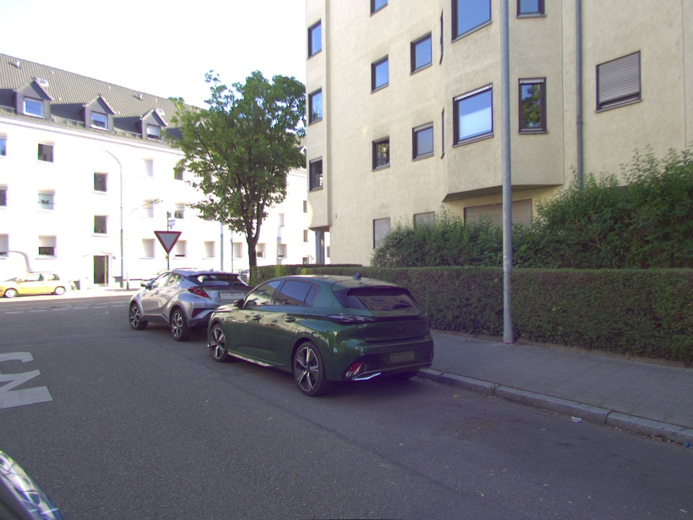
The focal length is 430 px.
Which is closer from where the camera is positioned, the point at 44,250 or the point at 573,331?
the point at 573,331

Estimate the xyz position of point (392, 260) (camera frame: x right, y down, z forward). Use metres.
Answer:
(1.30, 0.01, 12.14)

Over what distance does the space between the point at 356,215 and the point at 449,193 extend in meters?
5.07

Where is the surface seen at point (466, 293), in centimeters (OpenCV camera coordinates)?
(234, 62, 835)

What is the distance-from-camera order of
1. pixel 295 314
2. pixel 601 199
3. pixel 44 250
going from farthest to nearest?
pixel 44 250
pixel 601 199
pixel 295 314

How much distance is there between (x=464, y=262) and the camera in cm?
975

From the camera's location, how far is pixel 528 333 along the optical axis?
24.7 feet

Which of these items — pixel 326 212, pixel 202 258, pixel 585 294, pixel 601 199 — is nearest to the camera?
pixel 585 294

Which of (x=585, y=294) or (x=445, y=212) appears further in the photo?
(x=445, y=212)

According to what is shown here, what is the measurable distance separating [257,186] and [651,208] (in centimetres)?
1570

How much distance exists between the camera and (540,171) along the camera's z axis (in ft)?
32.9

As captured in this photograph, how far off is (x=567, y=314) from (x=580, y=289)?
0.45 meters

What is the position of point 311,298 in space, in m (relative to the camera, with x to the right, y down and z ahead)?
(-0.42, 0.46, 5.27)

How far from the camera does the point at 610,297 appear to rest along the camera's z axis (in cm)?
638

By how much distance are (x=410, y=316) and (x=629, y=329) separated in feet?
11.6

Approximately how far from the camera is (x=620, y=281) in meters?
6.27

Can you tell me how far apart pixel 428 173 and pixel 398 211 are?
1637mm

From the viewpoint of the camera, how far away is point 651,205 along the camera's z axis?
6.94 m

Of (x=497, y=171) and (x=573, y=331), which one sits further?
(x=497, y=171)

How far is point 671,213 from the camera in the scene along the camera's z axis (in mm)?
6728

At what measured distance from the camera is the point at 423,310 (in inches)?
220

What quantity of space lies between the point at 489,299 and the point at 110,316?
12.7 m

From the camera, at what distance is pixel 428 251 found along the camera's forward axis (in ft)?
35.0
